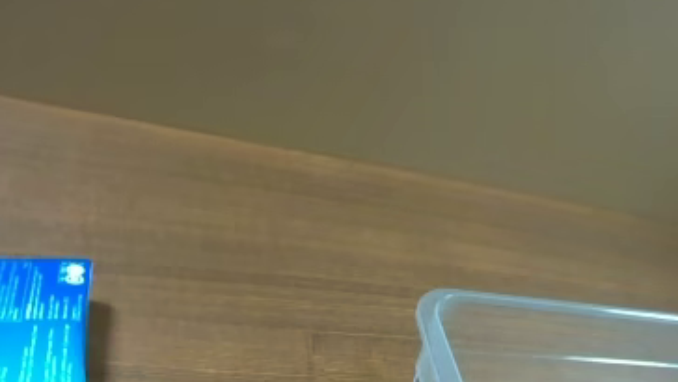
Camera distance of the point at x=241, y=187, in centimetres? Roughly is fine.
The camera is 54 cm from the point at x=241, y=187.

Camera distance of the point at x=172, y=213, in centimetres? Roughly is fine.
The camera is 48 cm from the point at x=172, y=213.

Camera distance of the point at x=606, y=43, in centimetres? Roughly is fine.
The camera is 60 cm from the point at x=606, y=43.

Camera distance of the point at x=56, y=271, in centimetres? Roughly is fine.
The camera is 34 cm from the point at x=56, y=271.

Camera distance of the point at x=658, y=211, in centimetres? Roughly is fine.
The camera is 70 cm from the point at x=658, y=211.

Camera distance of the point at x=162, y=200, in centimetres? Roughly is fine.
The camera is 49 cm from the point at x=162, y=200.

